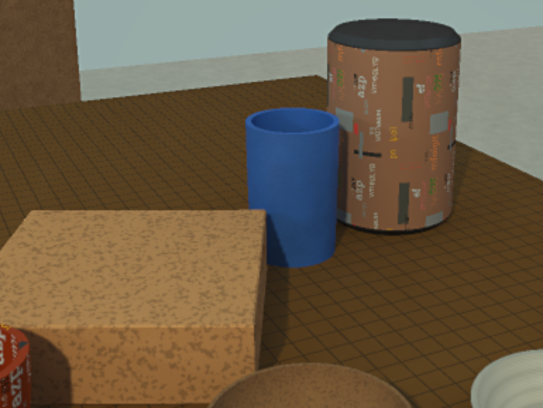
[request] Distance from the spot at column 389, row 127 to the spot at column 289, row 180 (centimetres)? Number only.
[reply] 6.6
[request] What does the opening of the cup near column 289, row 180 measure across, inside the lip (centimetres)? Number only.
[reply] 4.2
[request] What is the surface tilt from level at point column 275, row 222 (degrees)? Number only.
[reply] 89
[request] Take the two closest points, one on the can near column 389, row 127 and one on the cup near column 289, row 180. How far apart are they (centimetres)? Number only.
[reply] 1.4
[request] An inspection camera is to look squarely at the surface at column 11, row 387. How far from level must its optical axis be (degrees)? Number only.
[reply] 2
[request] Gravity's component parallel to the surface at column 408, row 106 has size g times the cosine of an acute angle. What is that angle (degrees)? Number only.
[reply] 0
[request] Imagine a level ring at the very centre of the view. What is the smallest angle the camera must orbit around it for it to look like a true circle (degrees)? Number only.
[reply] 68
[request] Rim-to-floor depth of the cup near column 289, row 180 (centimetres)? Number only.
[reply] 6.9
